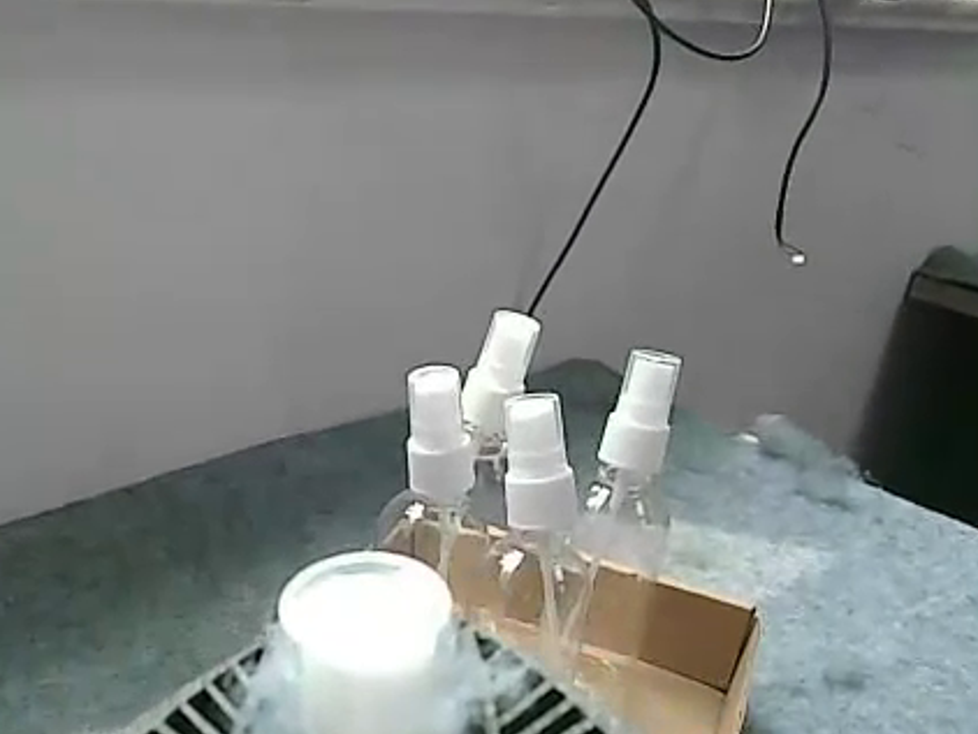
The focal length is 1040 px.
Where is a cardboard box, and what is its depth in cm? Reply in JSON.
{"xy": [687, 681], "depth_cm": 44.7}
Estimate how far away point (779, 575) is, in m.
0.535
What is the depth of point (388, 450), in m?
0.626
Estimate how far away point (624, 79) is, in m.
0.692
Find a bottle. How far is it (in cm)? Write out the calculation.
Position in the image: (501, 369)
Edge pixels: (473, 513), (510, 310)
Apparent size = sqrt((510 - 473)^2 + (513 - 310)^2) = 206 px
Physical size: about 7.8 cm
Distance from the camera = focal length * physical size / apparent size = 1040 * 7.8 / 206 = 39.4 cm
